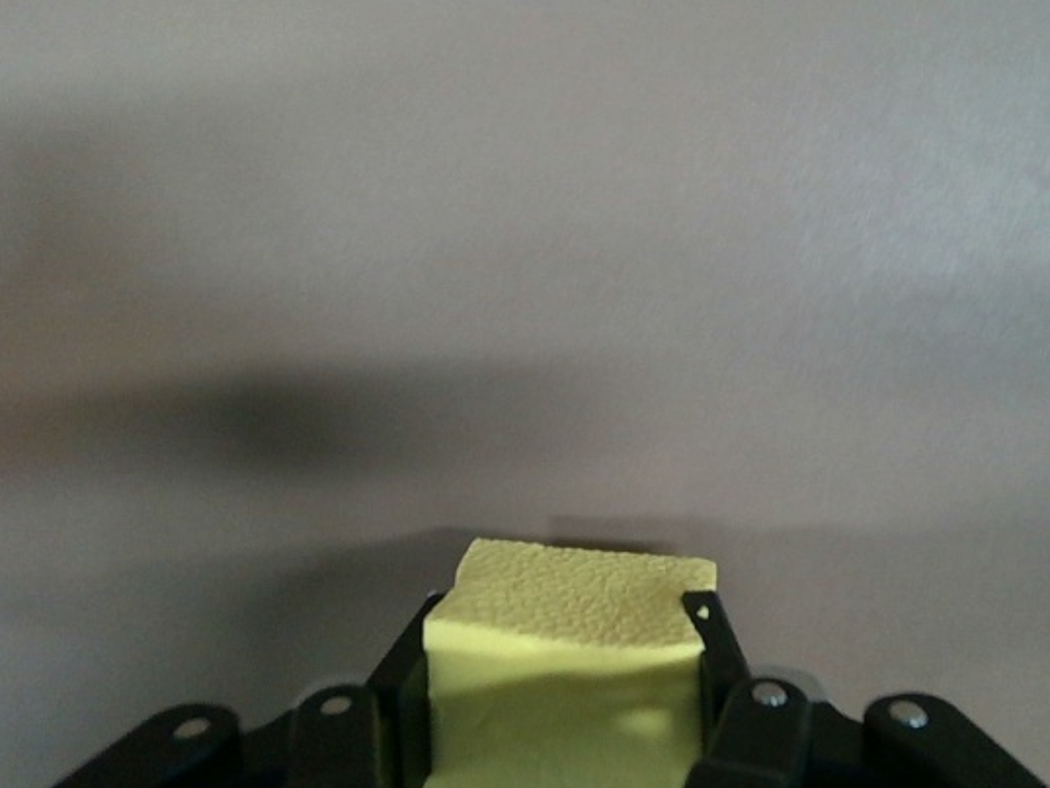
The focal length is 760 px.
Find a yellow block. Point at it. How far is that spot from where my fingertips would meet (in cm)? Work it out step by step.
Where the fingertips would meet: at (573, 623), depth ≈ 16.4 cm
Yellow block: at (565, 652), depth ≈ 12.6 cm
Forward = object depth - fingertip depth = 12.6 - 16.4 = -3.8 cm
Right of the fingertips ≈ 0.1 cm
Down from the fingertips ≈ -0.9 cm
Total distance = √(forward² + right² + down²) = √((-3.8)² + 0.1² + (-0.9)²) = 3.9 cm
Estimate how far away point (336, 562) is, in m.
0.222
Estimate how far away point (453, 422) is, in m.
0.217
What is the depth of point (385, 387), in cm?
21.8
